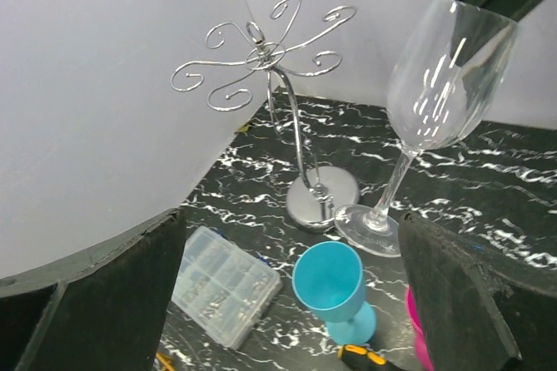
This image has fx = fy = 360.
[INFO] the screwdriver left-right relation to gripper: right
